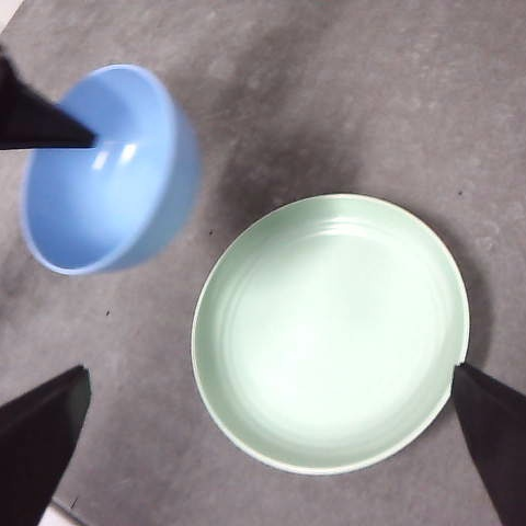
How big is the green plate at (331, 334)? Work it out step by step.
Real size: about 19.5 cm
Edge pixels: (330, 195), (330, 472)
Size in pixels = 472 - 195 = 277 px
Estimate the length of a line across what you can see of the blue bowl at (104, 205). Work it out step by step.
Real size: about 13.2 cm
Edge pixels: (60, 272), (164, 87)
Size in pixels = sqrt((164 - 60)^2 + (272 - 87)^2) = 212 px
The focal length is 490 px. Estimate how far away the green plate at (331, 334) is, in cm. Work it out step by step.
Depth = focal length * real size / size in pixels = 490 * 19.5 / 277 = 34.5 cm
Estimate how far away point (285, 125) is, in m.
0.461
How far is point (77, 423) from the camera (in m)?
0.117
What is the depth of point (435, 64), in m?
0.421
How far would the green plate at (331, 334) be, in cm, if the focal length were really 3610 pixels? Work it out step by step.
Depth = focal length * real size / size in pixels = 3610 * 19.5 / 277 = 254.1 cm
